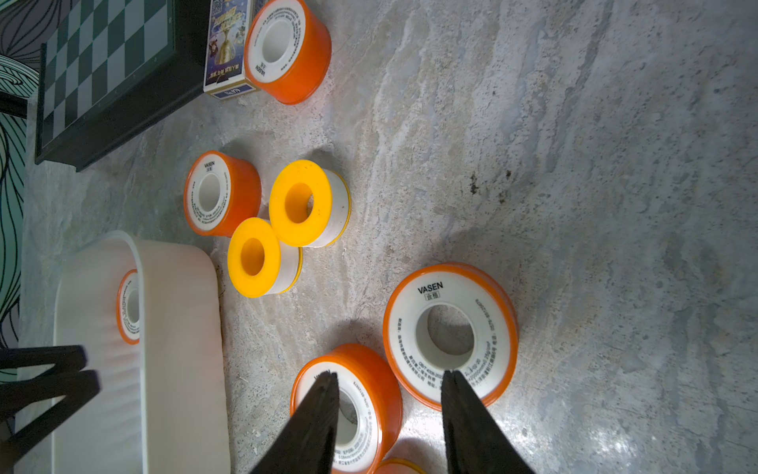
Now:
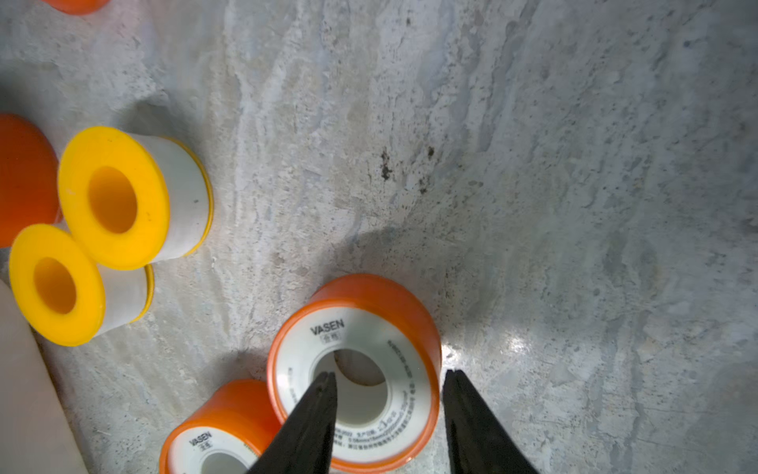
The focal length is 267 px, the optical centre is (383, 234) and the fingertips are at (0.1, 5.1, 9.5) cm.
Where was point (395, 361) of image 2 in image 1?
[481, 316]
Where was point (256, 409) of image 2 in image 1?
[364, 358]
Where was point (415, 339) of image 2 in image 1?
[497, 298]
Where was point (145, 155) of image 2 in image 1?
[325, 174]
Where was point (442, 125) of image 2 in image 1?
[517, 155]
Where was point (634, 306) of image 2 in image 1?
[700, 299]
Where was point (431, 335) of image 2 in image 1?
[509, 305]
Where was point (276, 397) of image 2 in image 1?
[387, 342]
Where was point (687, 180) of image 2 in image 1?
[737, 189]
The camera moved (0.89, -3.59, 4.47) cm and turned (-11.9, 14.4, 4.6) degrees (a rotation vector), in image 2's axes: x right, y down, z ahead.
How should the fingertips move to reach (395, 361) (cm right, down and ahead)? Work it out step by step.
In image 1: (481, 316)
Lens distortion: small
Corrected for the turn = (481, 316) rotated by (11.9, -14.4, -4.6) degrees = (411, 250)
Shift in y = 250 - 361 = -111 px
Pixels from centre = 250 - 234 = 16 px
Depth = (focal length × move down - pixels from centre × move ahead) / shift = (267 × (-3.59) - 16 × 4.47) / (-111) = (-958.53 - 71.52) / (-111) = -1030.05 / (-111) = 9.3 cm
Right of the camera ≈ 0.4 cm
Down from the camera ≈ 4.1 cm
Offset = (right, down, depth) - fingertips = (0.4, 4.1, 9.3) - (0.1, 5.1, 9.5) = (0.3, -1.0, -0.2) cm
Would closing now pinch that exact spot? yes
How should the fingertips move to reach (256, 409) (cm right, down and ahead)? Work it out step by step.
In image 1: (364, 358)
Lens distortion: small
Corrected for the turn = (364, 358) rotated by (11.9, -14.4, -4.6) degrees = (305, 303)
Shift in y = 303 - 409 = -106 px
Pixels from centre = 303 - 234 = 69 px
Depth = (focal length × move down - pixels from centre × move ahead) / shift = (267 × (-3.59) - 69 × 4.47) / (-106) = (-958.53 - 308.43) / (-106) = -1266.96 / (-106) = 12.0 cm
Right of the camera ≈ -5.8 cm
Down from the camera ≈ 7.3 cm
Offset = (right, down, depth) - fingertips = (-5.8, 7.3, 12.0) - (0.1, 5.1, 9.5) = (-5.9, 2.2, 2.5) cm
Would closing now pinch that exact spot? no
